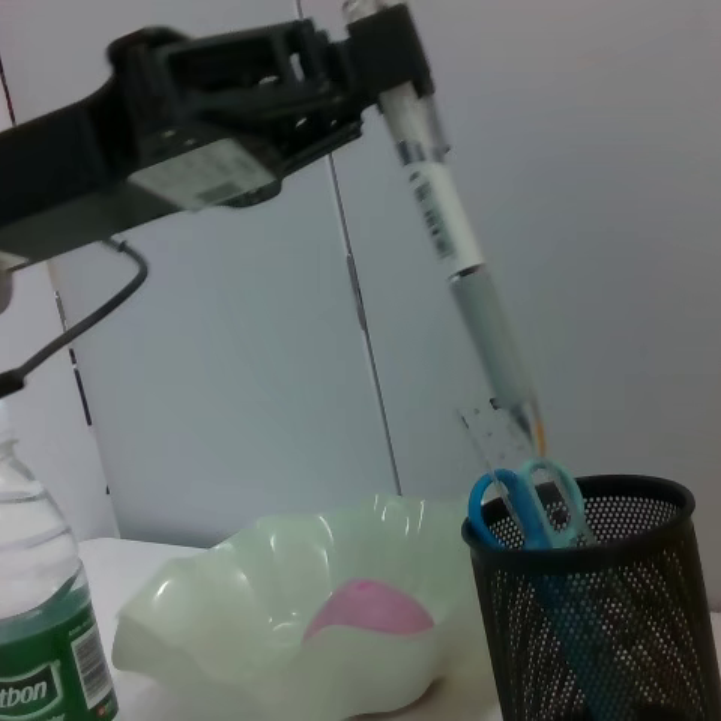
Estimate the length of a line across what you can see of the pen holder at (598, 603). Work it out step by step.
Physical size ≈ 7.7 cm
Edges: (478, 597), (706, 597)
Size in the image = 706 - 478 = 228 px
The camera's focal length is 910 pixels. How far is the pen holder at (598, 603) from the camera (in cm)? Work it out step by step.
Distance = focal length × physical size / size in the image = 910 × 7.7 / 228 = 30.7 cm
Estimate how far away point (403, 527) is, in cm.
55.9
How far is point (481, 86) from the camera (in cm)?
47.9
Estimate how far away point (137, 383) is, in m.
0.799
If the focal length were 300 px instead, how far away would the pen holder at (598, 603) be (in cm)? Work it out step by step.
Distance = focal length × physical size / size in the image = 300 × 7.7 / 228 = 10.1 cm
